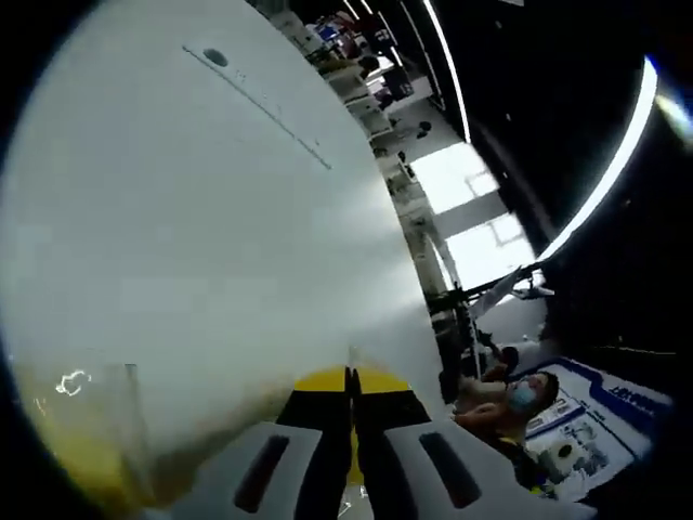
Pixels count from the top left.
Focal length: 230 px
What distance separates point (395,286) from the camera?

435 millimeters

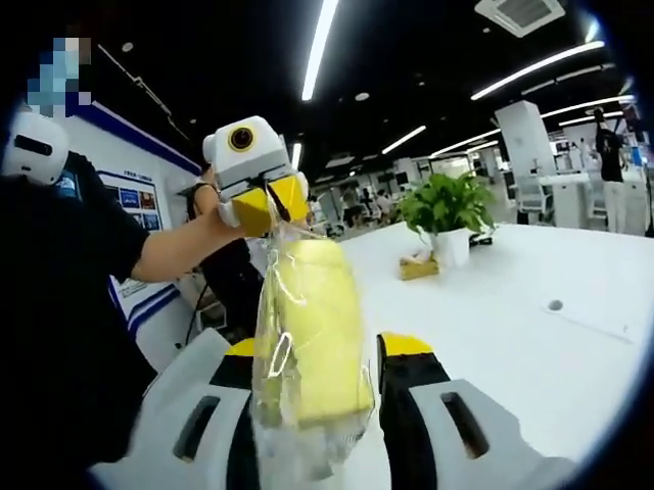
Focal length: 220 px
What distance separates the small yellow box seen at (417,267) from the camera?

661 millimeters

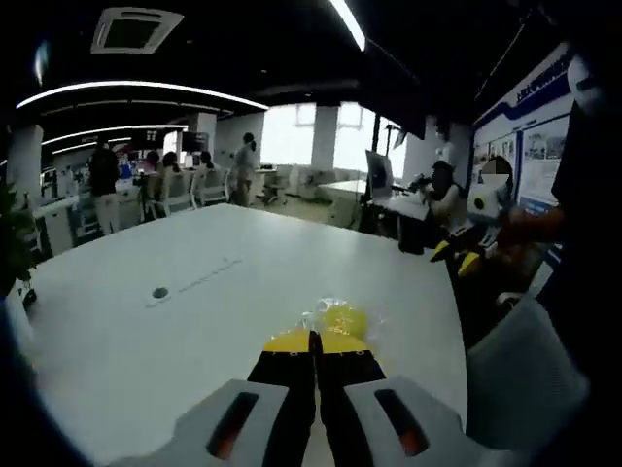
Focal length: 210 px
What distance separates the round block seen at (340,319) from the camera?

301 millimeters

